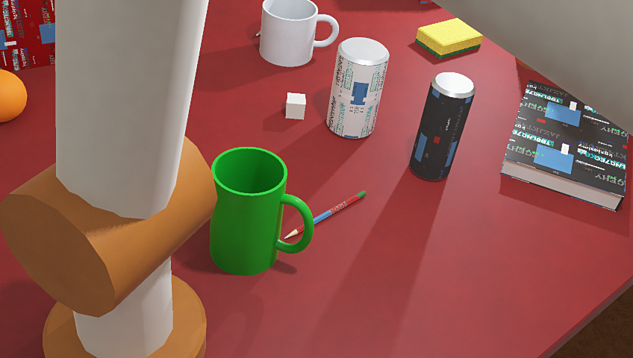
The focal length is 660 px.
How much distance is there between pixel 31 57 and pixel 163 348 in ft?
1.774

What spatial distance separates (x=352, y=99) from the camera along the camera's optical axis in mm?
849

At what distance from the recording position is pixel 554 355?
63.27 inches

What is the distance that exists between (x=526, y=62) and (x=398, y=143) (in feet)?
2.159

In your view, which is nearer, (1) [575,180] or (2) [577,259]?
(2) [577,259]

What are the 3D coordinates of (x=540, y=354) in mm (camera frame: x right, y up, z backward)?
(223, -175, -659)

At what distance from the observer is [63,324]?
580 mm

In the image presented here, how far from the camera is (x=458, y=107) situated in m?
0.769

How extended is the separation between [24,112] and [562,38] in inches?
30.92

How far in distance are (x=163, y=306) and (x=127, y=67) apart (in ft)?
0.830

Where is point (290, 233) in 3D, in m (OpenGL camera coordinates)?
(-0.029, -0.060, -0.739)

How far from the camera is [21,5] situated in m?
0.871

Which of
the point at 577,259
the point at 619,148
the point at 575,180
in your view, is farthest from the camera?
the point at 619,148

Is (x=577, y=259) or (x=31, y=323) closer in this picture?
(x=31, y=323)

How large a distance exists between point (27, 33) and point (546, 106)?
29.05 inches

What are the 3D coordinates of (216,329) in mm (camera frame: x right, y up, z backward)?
(-96, -145, -637)

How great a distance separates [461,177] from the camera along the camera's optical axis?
2.817 feet

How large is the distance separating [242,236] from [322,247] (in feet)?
0.377

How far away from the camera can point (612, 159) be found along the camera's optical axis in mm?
885

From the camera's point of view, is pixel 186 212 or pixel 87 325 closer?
pixel 186 212

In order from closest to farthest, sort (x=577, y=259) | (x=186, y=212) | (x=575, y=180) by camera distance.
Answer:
(x=186, y=212), (x=577, y=259), (x=575, y=180)

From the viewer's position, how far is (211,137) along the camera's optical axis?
861mm

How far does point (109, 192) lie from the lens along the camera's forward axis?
426 millimetres
